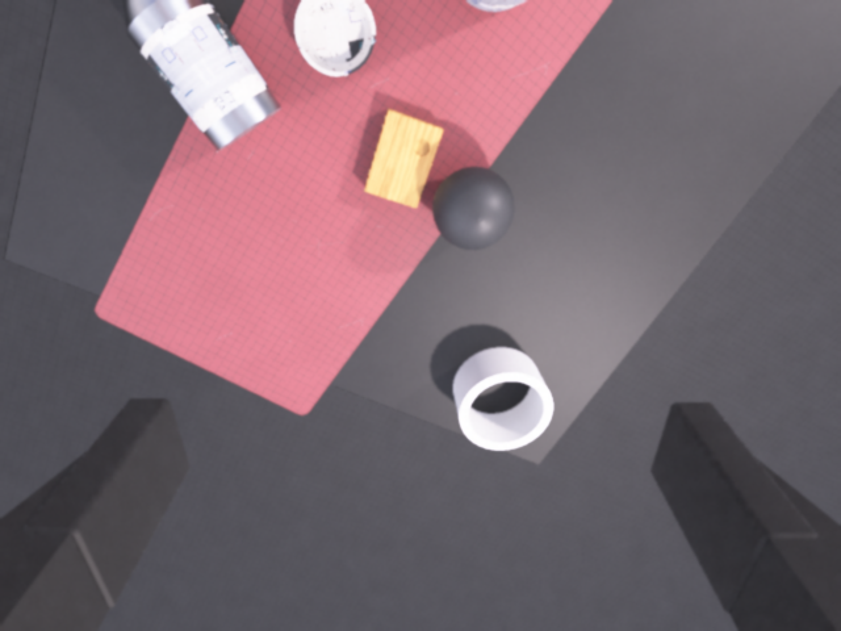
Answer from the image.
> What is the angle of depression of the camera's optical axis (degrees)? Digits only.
63
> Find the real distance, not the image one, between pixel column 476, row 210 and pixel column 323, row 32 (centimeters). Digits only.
17.5
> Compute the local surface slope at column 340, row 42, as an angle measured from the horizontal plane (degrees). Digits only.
0
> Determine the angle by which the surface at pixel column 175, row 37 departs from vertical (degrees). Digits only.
83
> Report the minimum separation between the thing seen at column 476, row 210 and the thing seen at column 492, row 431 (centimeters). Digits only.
12.3
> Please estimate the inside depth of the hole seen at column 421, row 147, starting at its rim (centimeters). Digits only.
0.4
